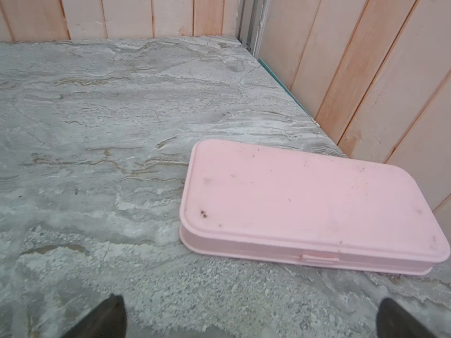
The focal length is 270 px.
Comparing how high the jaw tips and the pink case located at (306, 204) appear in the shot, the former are lower.
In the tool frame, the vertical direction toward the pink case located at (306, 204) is down.
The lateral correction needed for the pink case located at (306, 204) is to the right.
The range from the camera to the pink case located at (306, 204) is 8.2 in.
